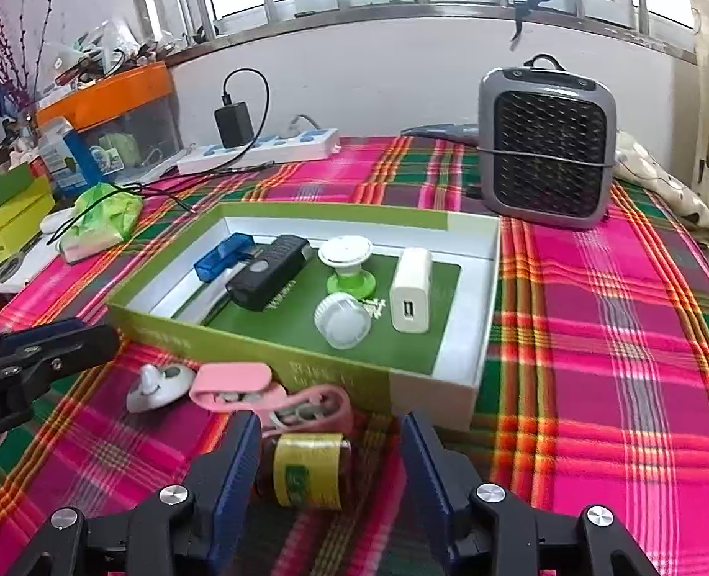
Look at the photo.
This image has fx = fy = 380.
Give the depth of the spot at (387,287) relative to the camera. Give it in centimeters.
I'd estimate 25.5 centimeters.

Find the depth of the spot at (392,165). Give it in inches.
Depth: 17.9 inches.

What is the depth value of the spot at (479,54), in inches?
It's 21.5 inches away.

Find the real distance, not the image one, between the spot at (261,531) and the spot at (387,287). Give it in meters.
Looks like 0.170 meters.

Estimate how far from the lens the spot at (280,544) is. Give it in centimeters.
13.0 centimeters from the camera.

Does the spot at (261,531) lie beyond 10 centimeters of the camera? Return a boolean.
true

